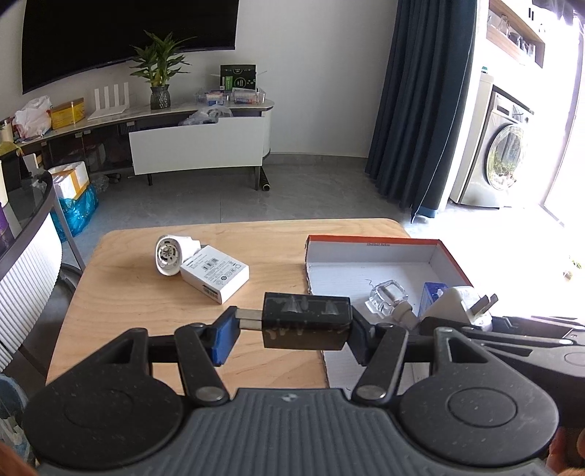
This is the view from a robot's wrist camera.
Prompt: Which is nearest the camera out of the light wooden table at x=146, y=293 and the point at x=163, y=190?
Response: The light wooden table at x=146, y=293

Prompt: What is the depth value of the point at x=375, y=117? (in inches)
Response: 63.0 inches

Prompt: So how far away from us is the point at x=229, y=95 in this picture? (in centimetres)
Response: 121.0 centimetres

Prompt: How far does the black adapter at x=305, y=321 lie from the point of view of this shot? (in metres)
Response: 0.127 metres

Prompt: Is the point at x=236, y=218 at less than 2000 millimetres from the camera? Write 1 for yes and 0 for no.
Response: 1

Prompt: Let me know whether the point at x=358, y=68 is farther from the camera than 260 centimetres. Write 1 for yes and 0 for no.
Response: 0

